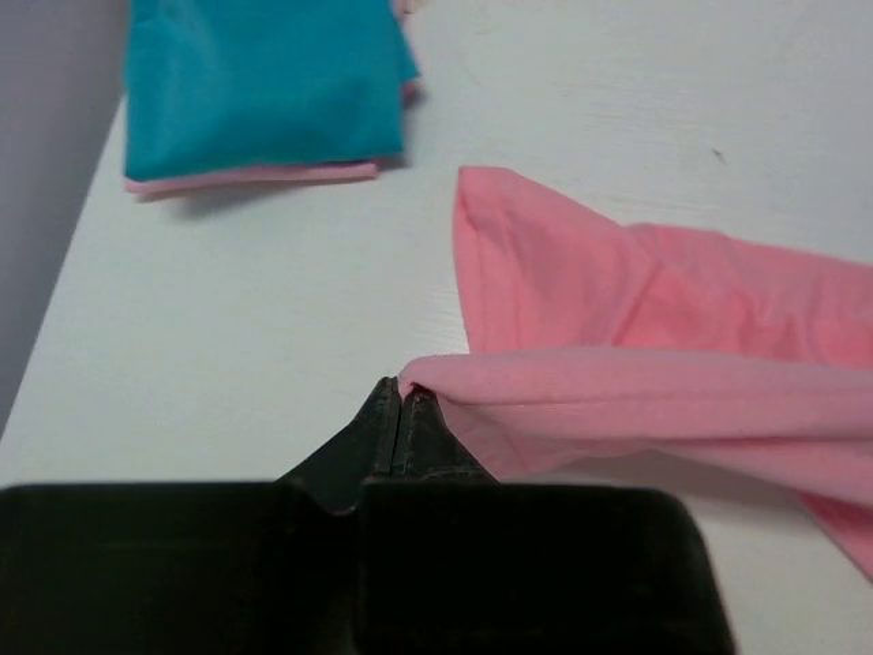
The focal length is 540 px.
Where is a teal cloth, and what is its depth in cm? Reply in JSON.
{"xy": [240, 82], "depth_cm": 36.1}
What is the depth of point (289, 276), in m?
0.406
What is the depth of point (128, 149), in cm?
37.4
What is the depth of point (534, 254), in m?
0.337
